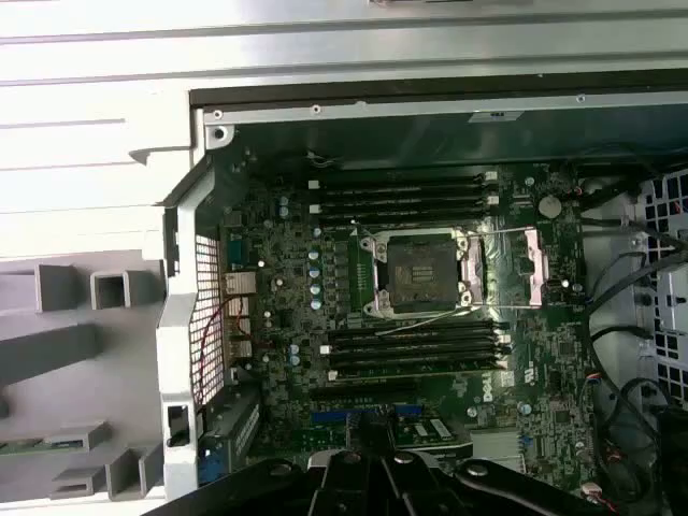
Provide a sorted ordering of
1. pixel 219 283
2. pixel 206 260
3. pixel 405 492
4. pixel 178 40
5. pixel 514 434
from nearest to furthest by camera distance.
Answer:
pixel 405 492, pixel 206 260, pixel 219 283, pixel 514 434, pixel 178 40

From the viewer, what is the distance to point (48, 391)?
36.8cm

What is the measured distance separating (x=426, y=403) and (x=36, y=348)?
0.985 feet

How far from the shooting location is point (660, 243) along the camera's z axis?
36.2cm

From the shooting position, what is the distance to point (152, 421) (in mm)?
370

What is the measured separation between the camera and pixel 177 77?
15.10 inches

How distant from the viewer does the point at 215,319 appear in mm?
308

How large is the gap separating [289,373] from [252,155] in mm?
180

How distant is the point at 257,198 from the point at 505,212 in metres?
0.214

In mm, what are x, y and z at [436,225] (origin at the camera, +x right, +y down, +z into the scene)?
(80, -33, 360)

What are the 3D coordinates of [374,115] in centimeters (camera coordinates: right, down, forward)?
(1.6, -7.5, 21.5)

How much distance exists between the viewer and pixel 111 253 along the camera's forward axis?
0.375 meters

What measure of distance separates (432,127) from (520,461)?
0.942 feet

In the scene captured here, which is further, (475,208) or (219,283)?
(475,208)

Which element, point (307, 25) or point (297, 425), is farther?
point (307, 25)

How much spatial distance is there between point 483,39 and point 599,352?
304 millimetres

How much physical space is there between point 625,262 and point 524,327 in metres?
0.116

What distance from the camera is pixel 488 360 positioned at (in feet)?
1.162

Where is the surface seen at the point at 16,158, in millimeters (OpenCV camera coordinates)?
(-294, -95, 380)

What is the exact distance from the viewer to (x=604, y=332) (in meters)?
0.372

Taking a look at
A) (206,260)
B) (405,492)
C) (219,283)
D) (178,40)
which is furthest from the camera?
(178,40)

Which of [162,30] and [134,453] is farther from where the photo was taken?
[162,30]

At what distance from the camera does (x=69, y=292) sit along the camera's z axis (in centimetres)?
36.5
